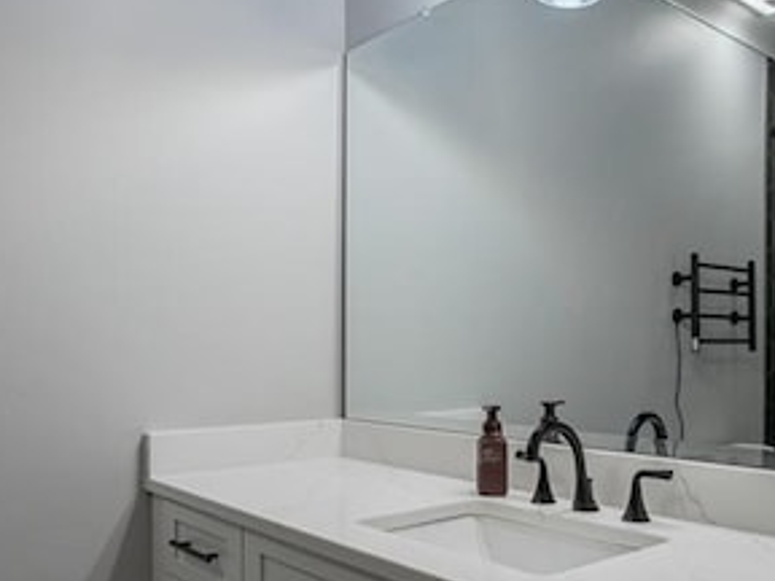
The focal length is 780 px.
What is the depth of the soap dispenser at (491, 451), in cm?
153.7
